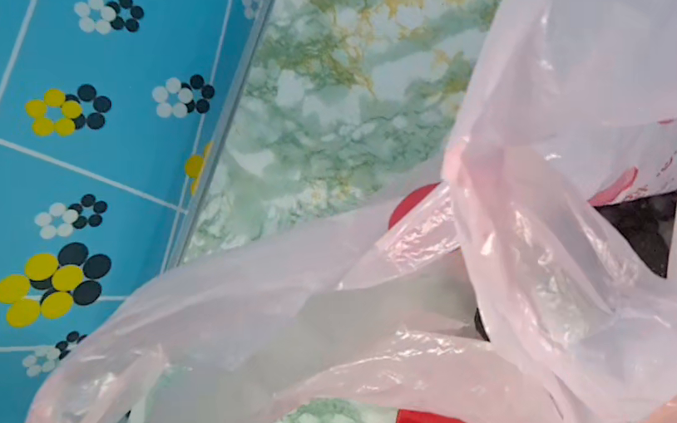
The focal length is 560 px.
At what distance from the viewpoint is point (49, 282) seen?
0.755m

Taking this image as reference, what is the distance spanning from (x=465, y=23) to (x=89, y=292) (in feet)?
1.697

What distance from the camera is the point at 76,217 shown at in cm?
75.1

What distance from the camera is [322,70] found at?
2.168ft

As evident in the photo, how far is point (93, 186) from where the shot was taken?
75.2 cm

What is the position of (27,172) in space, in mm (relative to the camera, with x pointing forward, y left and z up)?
(713, 286, 39)

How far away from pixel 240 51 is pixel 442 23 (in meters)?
0.318

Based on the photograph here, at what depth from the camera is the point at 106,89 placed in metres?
0.733

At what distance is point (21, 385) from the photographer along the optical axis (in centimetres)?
76.7

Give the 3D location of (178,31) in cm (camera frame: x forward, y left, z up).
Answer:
(75.8, 16.7, 19.8)

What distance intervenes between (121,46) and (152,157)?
121 mm

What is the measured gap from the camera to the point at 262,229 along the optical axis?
0.667m

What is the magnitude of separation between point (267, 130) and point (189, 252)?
156 millimetres

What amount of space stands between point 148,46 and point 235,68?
100 millimetres

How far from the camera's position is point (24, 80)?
691 millimetres

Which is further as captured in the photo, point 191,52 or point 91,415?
point 191,52

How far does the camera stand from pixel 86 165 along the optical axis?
0.743m

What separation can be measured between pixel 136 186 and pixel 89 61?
138 millimetres

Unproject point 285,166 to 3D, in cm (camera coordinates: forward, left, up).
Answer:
(66.5, 4.6, 4.7)
